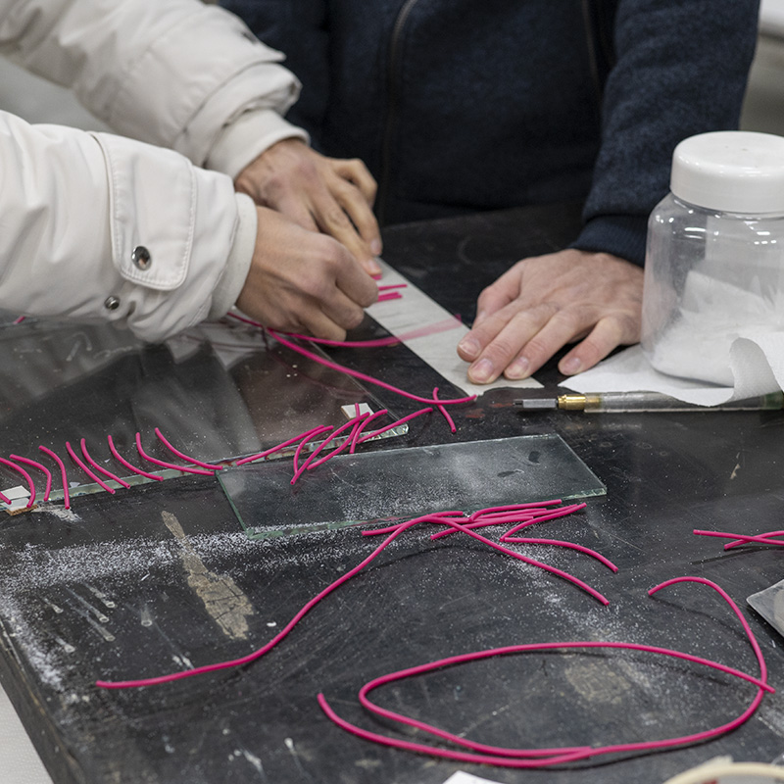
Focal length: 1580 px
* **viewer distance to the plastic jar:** 1020 mm
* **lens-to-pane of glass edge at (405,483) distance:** 949 mm
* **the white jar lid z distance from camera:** 976 mm
